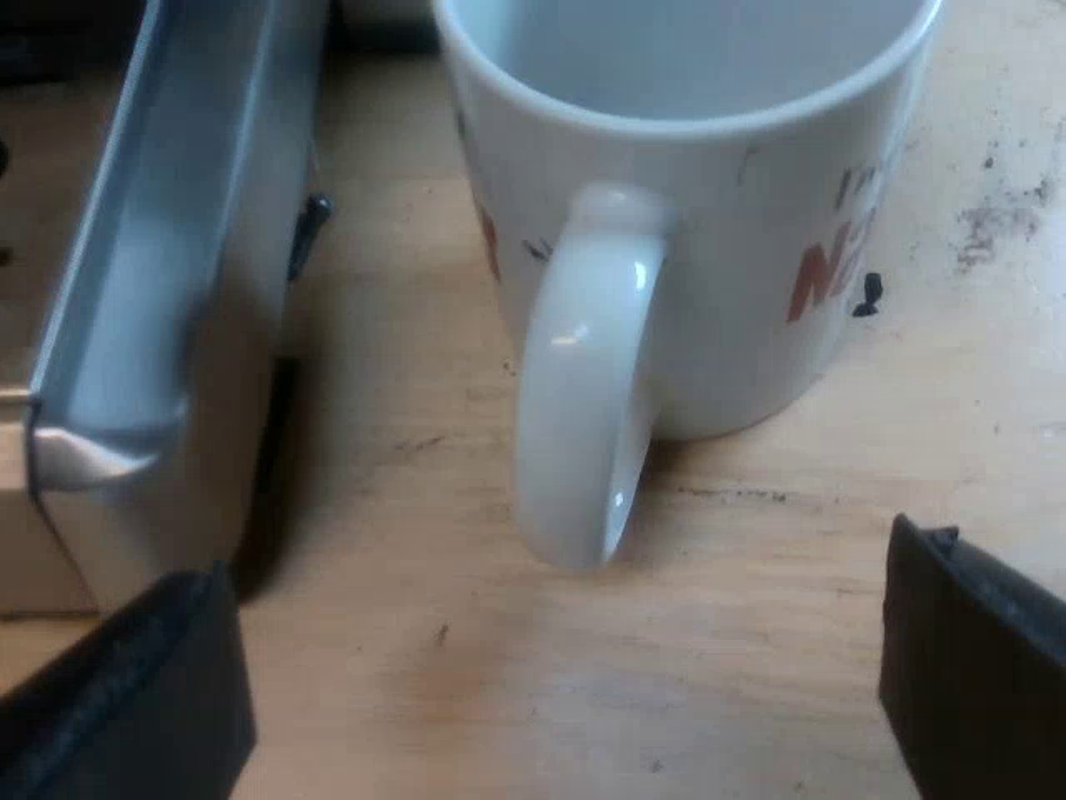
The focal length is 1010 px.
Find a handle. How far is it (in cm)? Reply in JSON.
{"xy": [587, 404], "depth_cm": 15.4}
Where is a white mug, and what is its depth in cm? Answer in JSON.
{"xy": [678, 159], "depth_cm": 15.4}
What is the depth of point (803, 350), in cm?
21.5
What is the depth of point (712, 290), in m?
0.182
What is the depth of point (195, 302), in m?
0.187
